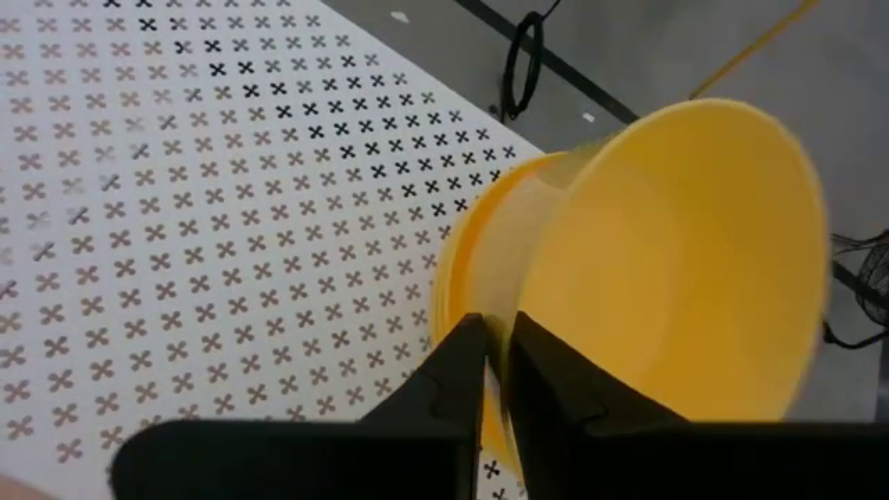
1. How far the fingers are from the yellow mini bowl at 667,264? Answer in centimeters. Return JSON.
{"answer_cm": 8.7}
